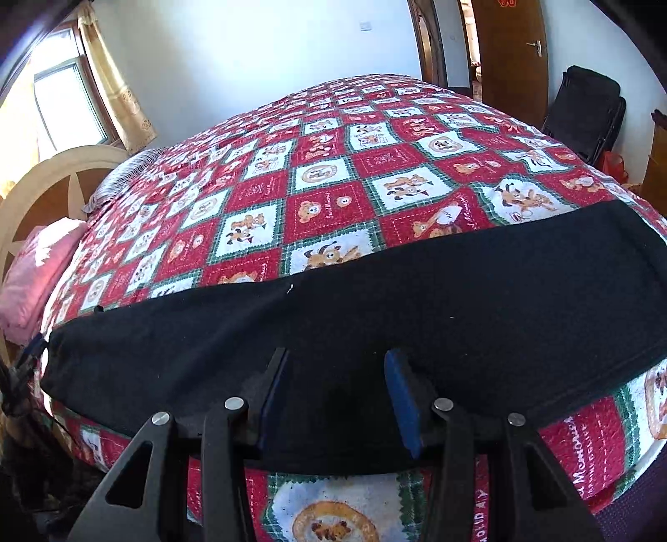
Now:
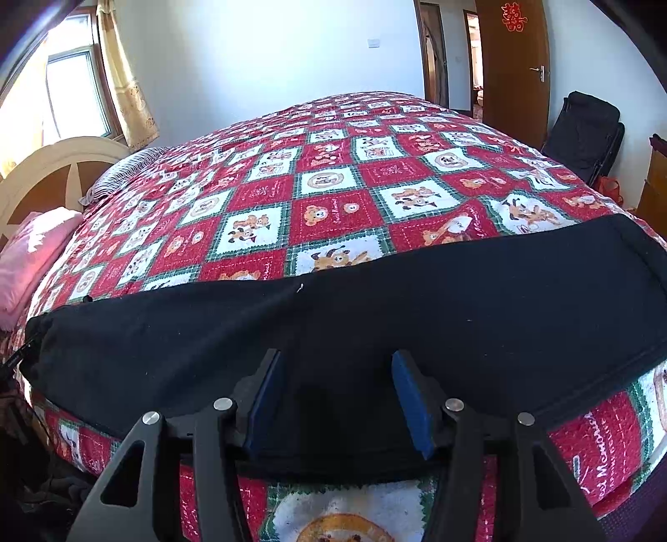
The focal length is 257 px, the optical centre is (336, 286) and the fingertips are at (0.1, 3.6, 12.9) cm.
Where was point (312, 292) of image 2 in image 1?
[305, 292]
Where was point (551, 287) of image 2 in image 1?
[541, 280]
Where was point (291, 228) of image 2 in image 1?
[285, 226]
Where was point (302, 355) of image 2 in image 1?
[293, 355]
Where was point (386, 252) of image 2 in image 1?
[376, 246]
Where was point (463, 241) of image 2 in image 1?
[451, 233]
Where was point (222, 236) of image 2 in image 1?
[221, 238]
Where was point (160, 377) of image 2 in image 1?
[169, 379]
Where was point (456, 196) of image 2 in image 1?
[449, 182]
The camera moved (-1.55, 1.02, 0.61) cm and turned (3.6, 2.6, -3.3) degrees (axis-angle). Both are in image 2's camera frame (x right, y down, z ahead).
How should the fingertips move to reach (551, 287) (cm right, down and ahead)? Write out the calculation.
Match in image 1: (541, 280)
Lens distortion: too large to triangulate
Depth by eye: about 12.0 cm
Right of the camera: about 13.6 cm
Down from the camera: about 0.0 cm
From the fingertips = (right, down, depth) - fingertips = (13.6, 0.0, 12.0) - (0.1, 3.6, 12.9) = (13.5, -3.6, -0.9) cm
Between the fingers? no
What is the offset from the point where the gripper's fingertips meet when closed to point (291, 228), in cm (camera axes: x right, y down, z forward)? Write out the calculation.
Match in image 1: (285, 226)
Lens distortion: small
With the camera's turn undone = (285, 226) rotated by (-3.6, -2.6, 3.3) degrees = (277, 239)
Parallax in x = 277 - 291 = -14 px
Pixels from centre = 277 - 336 = -59 px
Depth = (focal length * move right - pixels from centre * move ahead) / parallax = (257 * (-1.55) - (-59) * 0.61) / (-14) = (-398.35 - (-35.99)) / (-14) = -362.36 / (-14) = 25.9 cm
Right of the camera: about -4.7 cm
Down from the camera: about -6.1 cm
From the fingertips = (right, down, depth) - fingertips = (-4.7, -6.1, 25.9) - (0.1, 3.6, 12.9) = (-4.8, -9.7, 13.0) cm
Between the fingers? no
